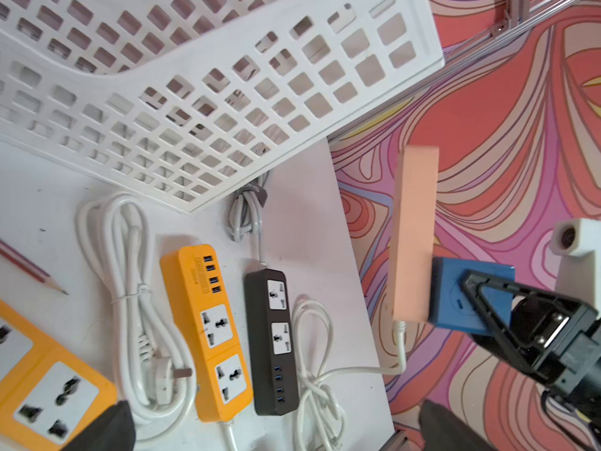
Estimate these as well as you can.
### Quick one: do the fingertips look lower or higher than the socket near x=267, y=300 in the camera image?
lower

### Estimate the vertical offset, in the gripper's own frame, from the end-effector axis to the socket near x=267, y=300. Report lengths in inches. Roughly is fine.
down by 5

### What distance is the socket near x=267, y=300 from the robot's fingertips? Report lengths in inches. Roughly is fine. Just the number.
11

